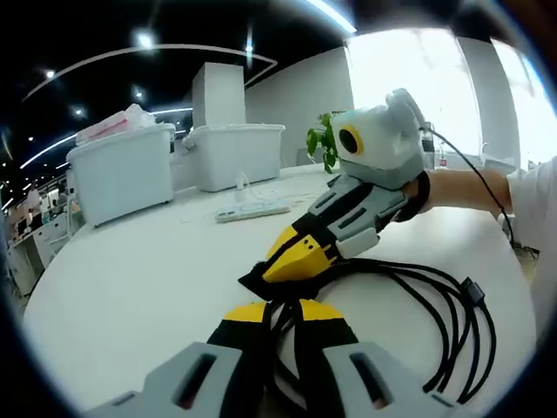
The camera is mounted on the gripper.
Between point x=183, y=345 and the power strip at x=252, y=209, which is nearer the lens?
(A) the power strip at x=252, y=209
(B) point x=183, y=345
(B) point x=183, y=345

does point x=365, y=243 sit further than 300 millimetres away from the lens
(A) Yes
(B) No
(B) No

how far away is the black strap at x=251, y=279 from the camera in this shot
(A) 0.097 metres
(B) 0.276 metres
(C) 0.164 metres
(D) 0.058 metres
(C) 0.164 metres

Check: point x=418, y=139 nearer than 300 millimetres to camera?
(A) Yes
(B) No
(A) Yes

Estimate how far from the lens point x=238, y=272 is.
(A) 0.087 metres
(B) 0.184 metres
(B) 0.184 metres

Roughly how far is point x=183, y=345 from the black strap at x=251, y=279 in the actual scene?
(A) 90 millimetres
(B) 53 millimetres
(A) 90 millimetres

